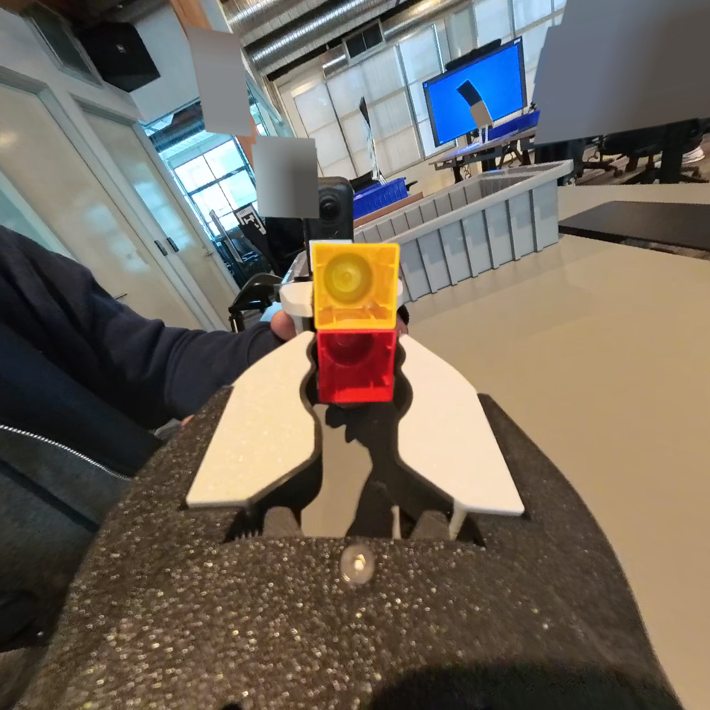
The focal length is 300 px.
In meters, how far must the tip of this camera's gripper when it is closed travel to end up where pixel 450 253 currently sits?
0.35

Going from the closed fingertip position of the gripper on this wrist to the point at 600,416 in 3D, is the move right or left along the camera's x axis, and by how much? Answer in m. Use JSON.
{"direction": "right", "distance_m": 0.159}

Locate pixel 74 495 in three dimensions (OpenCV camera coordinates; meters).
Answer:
(-0.257, 0.129, 0.273)

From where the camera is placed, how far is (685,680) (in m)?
0.10

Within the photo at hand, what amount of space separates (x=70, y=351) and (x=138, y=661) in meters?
0.40

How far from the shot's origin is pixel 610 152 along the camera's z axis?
7.223 feet

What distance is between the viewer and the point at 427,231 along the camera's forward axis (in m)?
0.40

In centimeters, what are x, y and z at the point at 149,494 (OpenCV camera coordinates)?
(-4.3, 3.0, 6.3)

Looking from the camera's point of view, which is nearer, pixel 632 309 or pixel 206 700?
pixel 206 700

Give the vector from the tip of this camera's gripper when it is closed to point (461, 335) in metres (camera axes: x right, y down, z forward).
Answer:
(0.119, -0.014, 0.189)

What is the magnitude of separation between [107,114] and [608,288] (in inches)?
176.74

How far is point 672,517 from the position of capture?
139mm

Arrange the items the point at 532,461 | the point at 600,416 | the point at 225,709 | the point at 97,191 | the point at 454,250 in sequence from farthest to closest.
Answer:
the point at 97,191, the point at 454,250, the point at 600,416, the point at 532,461, the point at 225,709

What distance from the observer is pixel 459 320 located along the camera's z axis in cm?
36.3

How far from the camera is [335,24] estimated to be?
405.2cm

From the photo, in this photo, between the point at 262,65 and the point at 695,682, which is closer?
the point at 695,682

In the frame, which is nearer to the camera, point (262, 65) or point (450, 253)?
point (450, 253)

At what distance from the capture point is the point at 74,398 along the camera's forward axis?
0.29 metres

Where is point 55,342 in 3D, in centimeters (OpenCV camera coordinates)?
(-31.6, -1.3, 31.4)

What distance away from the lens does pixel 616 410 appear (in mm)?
193

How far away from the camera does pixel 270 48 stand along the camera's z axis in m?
4.07

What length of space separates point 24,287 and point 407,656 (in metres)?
0.44

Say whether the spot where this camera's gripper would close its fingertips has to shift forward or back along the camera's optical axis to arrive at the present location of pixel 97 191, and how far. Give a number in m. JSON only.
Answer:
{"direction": "forward", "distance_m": 2.398}

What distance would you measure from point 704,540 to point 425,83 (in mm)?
6558

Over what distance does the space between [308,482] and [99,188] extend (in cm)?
365.2

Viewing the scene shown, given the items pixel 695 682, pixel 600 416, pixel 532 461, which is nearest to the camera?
pixel 532 461

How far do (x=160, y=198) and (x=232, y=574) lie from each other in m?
4.41
